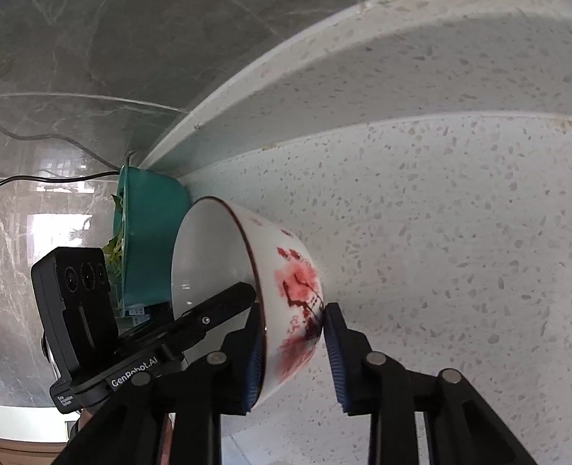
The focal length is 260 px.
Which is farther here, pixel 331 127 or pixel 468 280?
pixel 331 127

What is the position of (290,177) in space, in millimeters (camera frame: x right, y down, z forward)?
(3, -38, 174)

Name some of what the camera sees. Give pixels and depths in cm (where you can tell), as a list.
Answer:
- bowl (293, 279)
- basin (153, 240): 24.9 cm

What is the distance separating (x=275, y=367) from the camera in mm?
92

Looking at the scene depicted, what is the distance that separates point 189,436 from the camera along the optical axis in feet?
0.141

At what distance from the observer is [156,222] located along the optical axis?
251 mm

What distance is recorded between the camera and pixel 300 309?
107 millimetres

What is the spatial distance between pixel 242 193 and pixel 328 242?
9.7 centimetres

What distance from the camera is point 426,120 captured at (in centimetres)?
10.6

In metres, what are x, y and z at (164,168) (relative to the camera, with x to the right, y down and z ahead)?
(-0.146, -0.077, 0.275)

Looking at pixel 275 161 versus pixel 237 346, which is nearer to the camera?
pixel 237 346

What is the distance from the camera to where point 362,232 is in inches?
5.25

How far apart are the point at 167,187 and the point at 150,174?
29 mm

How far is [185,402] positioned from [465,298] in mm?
116

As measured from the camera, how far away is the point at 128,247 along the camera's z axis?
227 mm

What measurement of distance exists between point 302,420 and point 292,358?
0.109 m

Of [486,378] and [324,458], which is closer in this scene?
[486,378]

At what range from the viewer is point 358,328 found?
13.2 cm
